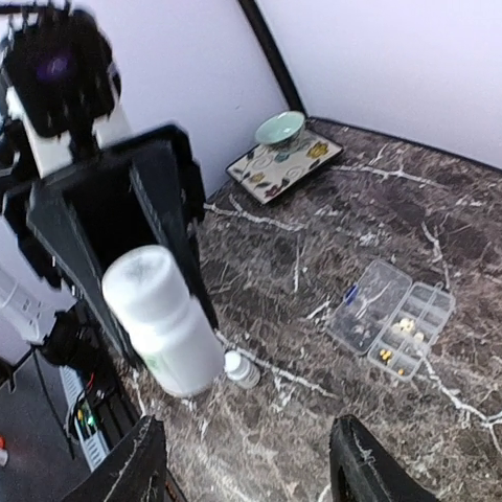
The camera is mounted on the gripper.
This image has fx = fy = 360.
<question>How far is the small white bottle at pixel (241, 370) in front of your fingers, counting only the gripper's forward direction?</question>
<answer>About 11 in, forward only.</answer>
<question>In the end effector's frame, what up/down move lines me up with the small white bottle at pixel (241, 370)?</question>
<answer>Go 9 in down.</answer>
